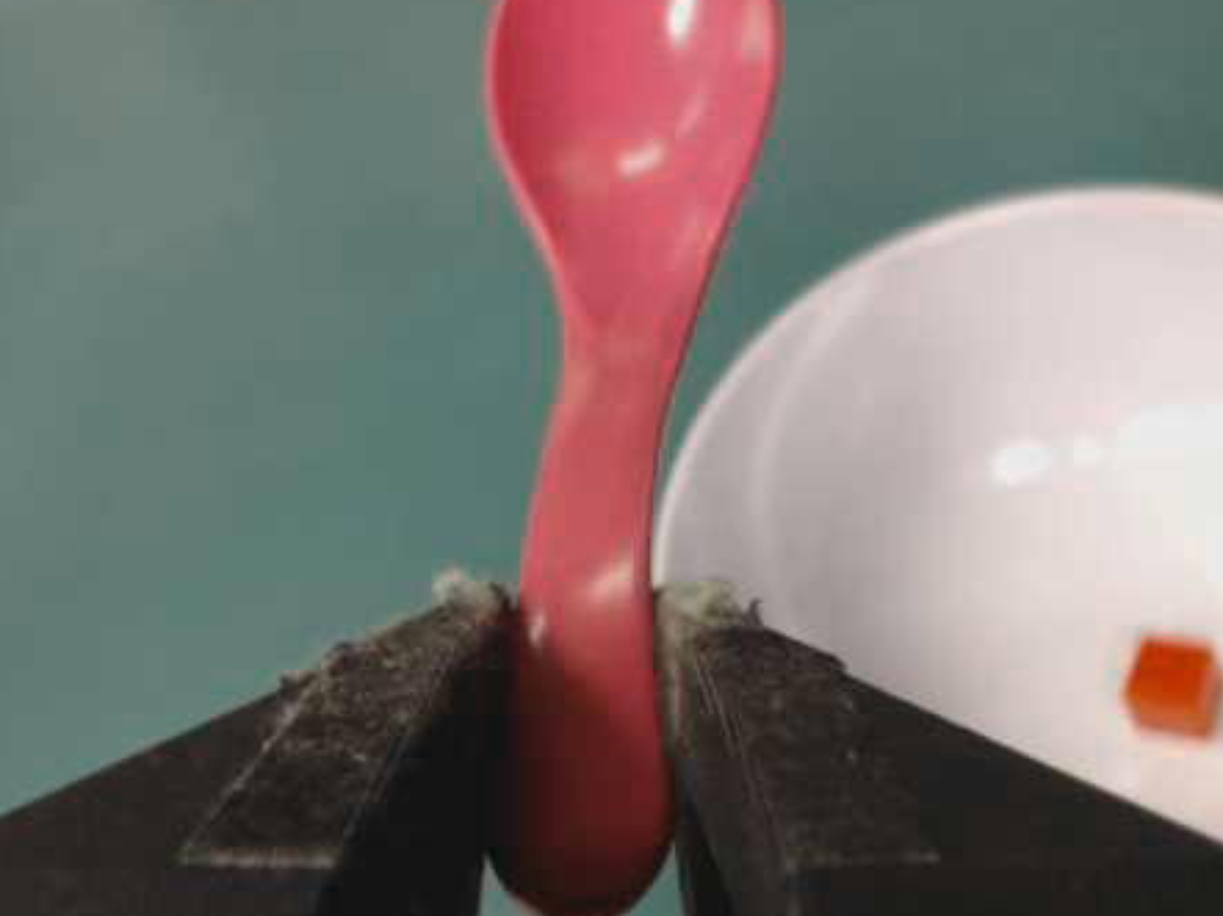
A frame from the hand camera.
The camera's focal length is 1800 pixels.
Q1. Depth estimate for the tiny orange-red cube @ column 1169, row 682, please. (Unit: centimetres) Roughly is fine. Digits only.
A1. 35

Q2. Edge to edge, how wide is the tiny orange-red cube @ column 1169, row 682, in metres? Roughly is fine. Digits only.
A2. 0.02

